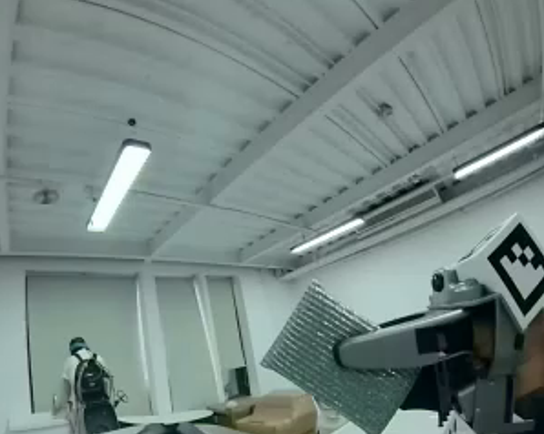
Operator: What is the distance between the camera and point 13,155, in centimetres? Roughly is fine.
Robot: 153 cm or so.
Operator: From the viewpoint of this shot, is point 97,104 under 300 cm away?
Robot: Yes
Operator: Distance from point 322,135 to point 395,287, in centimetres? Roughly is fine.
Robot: My estimate is 316 cm.
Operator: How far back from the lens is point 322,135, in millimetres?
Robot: I'd say 2733 mm.
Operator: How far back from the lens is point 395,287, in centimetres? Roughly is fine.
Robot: About 473 cm from the camera.
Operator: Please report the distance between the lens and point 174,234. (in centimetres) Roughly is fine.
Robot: Its depth is about 323 cm.
